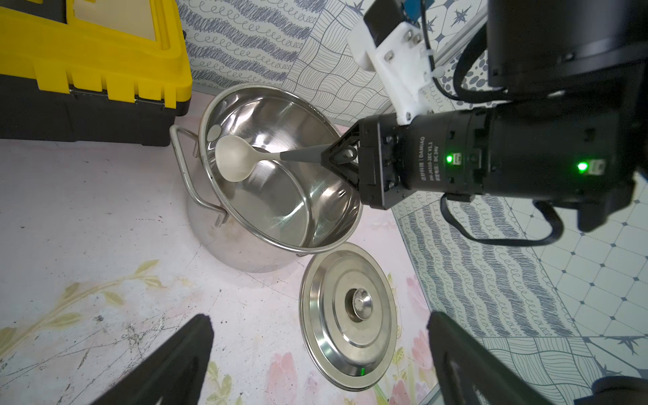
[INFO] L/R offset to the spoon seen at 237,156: Left: 14.1 centimeters
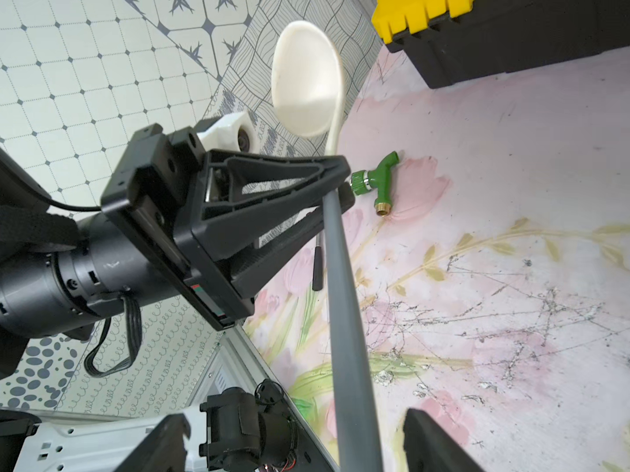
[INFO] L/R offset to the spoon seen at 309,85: Right: 1.1 centimeters
